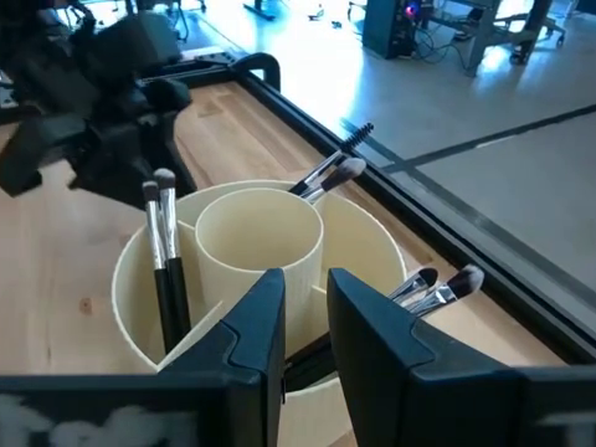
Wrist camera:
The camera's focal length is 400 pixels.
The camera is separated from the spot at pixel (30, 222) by 14.3 inches.
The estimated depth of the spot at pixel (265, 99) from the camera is 22.4 inches.
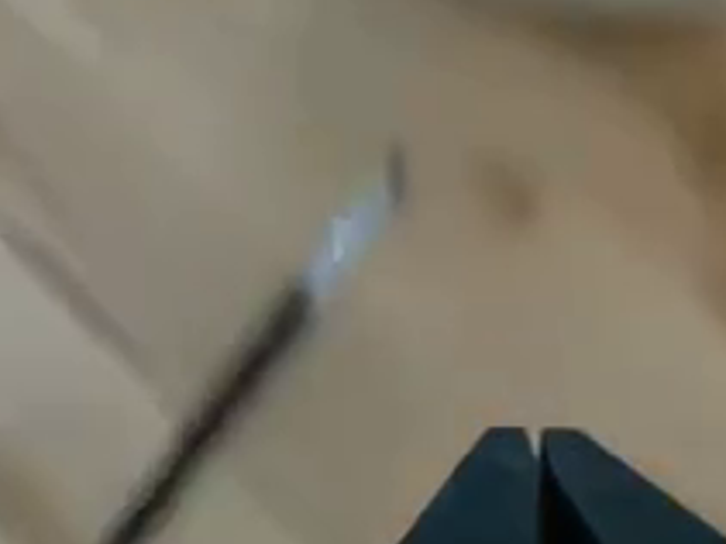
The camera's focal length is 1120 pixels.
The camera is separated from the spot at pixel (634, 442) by 8.7 inches.
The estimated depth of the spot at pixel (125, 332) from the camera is 10.1 inches.
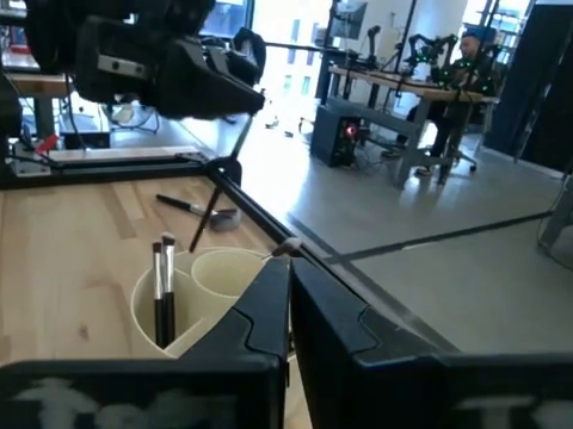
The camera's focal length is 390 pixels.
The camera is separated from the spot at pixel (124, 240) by 20.4 inches.
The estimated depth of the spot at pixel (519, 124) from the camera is 177.1 inches.
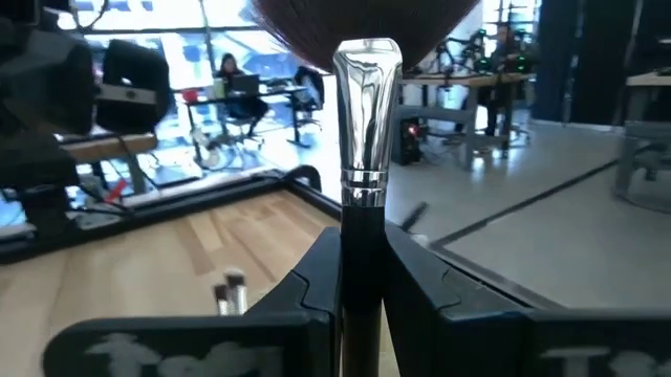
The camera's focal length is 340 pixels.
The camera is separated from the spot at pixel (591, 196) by 96.8 inches.
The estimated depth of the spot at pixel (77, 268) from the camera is 17.4 inches.
